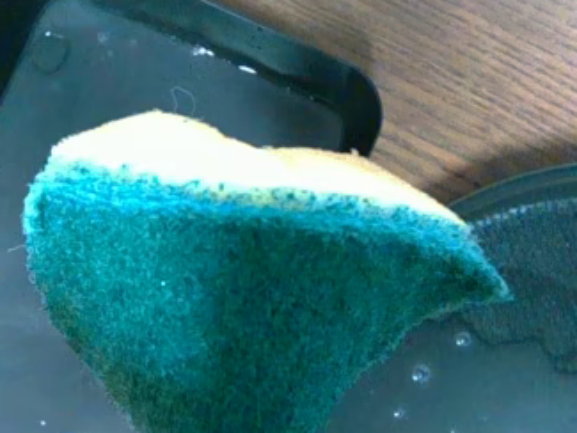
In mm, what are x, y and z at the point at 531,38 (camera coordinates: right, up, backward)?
(125, 92, -322)

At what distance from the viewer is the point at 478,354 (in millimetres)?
301

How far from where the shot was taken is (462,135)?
313 millimetres

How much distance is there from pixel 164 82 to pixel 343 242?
25.4 centimetres

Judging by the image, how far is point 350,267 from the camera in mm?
63

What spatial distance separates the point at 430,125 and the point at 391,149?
0.024m

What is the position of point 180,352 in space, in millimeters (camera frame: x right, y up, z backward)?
(-12, -15, -63)

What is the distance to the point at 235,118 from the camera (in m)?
0.298

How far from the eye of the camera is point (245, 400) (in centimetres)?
6.4

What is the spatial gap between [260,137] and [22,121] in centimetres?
12.2

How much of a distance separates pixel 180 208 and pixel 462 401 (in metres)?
0.275

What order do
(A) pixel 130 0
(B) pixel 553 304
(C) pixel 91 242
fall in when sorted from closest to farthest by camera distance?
(C) pixel 91 242
(A) pixel 130 0
(B) pixel 553 304

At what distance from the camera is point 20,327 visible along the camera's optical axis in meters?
0.275

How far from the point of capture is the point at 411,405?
0.294m

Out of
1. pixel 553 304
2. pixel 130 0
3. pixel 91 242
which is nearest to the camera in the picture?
pixel 91 242

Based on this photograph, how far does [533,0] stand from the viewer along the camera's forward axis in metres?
0.323

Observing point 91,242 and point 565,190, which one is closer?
point 91,242

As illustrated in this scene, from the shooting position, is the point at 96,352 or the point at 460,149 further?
the point at 460,149

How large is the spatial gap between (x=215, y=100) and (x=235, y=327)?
0.815 feet

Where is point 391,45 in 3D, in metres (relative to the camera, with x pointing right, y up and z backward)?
(0.052, 0.088, -0.312)

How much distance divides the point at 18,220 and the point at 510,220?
25.0 cm

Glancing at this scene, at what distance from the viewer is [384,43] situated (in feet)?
1.022

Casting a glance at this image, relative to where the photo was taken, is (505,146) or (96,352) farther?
(505,146)
